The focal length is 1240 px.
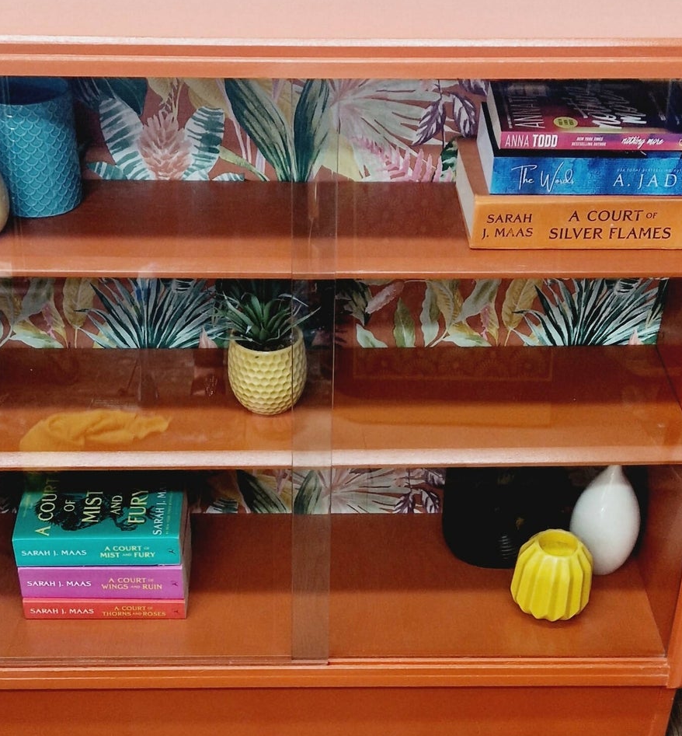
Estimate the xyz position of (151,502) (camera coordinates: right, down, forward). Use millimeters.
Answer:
(-282, 201, 1833)

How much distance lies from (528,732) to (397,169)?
0.87 meters

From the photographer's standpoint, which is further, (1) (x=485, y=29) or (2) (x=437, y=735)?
(2) (x=437, y=735)

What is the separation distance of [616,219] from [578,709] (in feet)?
2.52

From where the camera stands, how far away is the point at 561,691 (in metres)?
1.84

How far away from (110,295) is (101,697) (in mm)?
598

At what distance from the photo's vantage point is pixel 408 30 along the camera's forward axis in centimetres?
139

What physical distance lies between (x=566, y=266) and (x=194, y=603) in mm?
771

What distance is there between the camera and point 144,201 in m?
1.62

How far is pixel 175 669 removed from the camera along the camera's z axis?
5.82 ft

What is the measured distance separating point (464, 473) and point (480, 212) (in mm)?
491

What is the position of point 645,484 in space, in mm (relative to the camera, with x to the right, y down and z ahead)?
(444, 171, 1816)

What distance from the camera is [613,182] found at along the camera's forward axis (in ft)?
4.96

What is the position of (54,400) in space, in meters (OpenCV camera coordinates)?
(-0.39, 0.04, 1.69)

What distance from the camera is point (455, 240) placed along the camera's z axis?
1.56 metres

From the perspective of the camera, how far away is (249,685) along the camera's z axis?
1.79 metres

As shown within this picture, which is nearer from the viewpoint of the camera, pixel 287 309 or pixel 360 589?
pixel 287 309

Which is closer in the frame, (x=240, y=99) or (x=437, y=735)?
(x=240, y=99)

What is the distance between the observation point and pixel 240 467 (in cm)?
166

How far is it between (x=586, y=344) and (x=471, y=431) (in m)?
0.29

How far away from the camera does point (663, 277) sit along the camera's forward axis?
1.58m
